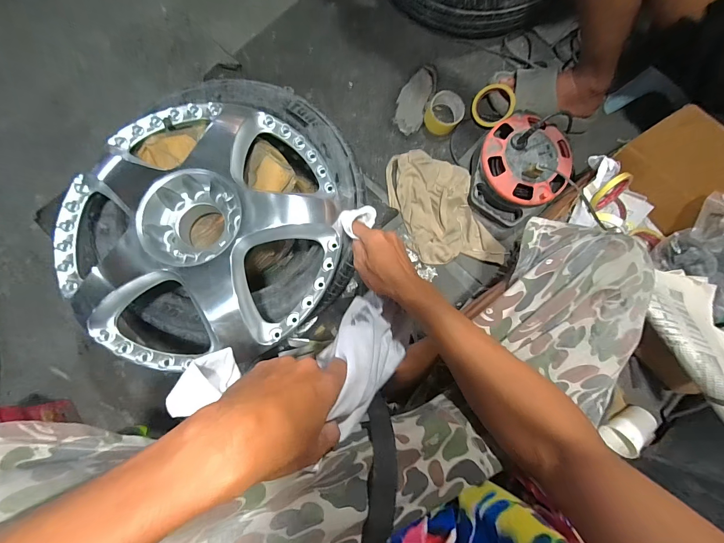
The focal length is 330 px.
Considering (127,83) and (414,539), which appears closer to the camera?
(414,539)

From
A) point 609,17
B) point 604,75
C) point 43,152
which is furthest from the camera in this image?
point 43,152

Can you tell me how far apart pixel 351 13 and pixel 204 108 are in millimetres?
537

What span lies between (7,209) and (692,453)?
1485 mm

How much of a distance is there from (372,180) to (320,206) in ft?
0.789

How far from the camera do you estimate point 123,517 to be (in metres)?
0.170

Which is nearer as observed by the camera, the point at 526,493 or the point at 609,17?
the point at 526,493

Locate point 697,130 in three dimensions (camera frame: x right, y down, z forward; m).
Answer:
(0.596, -0.250, 0.577)

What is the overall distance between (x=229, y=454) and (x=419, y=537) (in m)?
0.223

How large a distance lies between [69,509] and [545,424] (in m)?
0.354

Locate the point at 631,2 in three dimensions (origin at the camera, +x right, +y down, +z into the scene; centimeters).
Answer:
(43.9, -43.9, 53.0)

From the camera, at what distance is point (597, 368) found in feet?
1.164

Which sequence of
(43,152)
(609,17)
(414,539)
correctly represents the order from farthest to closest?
(43,152) → (609,17) → (414,539)

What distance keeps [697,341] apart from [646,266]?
337 millimetres

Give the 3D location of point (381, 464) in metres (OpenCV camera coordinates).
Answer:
(0.017, 0.177, 0.298)

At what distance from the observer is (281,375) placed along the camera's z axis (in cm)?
25.0

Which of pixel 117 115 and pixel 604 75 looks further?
pixel 117 115

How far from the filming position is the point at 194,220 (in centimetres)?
53.9

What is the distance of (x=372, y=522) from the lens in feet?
0.925

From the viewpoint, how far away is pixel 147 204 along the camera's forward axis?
1.608 ft

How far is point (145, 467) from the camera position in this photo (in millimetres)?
186

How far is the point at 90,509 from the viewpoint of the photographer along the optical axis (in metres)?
0.175

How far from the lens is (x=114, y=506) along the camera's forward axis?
0.175m
